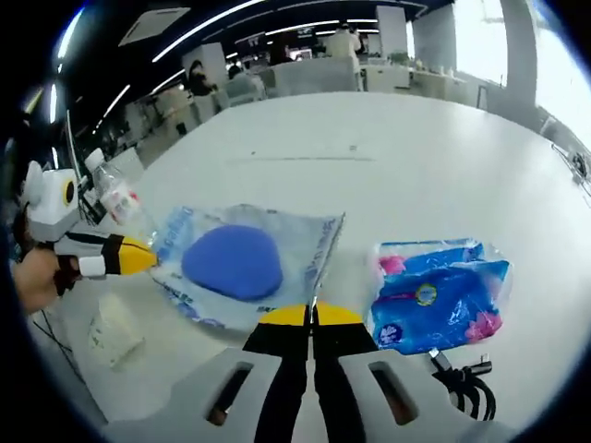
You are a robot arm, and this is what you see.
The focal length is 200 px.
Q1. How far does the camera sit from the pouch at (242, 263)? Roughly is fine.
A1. 16 cm.

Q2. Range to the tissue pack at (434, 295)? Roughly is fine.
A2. 12 cm.

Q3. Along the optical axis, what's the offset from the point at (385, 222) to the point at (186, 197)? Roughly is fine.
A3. 11 cm.

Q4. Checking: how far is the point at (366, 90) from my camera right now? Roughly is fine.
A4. 232 cm.

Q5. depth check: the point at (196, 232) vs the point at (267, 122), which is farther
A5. The point at (267, 122).

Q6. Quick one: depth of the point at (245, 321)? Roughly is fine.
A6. 13 cm.

